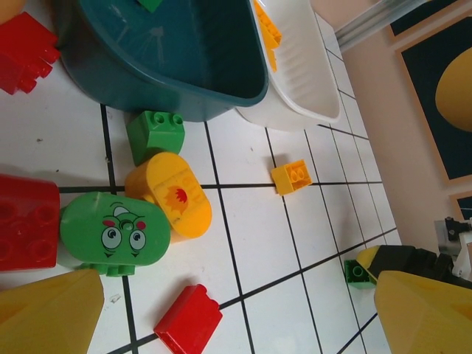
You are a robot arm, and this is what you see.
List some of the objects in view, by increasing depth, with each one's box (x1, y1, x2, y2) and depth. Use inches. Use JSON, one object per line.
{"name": "red toy block", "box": [0, 174, 60, 271], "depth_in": 5.2}
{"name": "red toy block", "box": [0, 13, 60, 94], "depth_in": 6.1}
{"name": "green toy block with face", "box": [60, 192, 170, 277], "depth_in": 6.2}
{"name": "red toy block", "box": [154, 285, 223, 354], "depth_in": 7.5}
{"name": "yellow rounded toy block", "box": [125, 152, 212, 238], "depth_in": 7.6}
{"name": "green toy block", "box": [127, 111, 185, 166], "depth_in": 7.9}
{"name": "teal plastic bin", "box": [53, 0, 268, 122], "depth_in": 11.7}
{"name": "small yellow toy block", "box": [271, 160, 312, 195], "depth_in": 12.6}
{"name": "small yellow toy block", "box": [267, 49, 277, 72], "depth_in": 15.1}
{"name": "small yellow toy block", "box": [254, 0, 282, 48], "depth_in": 15.4}
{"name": "white plastic bin", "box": [238, 0, 340, 131], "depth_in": 16.4}

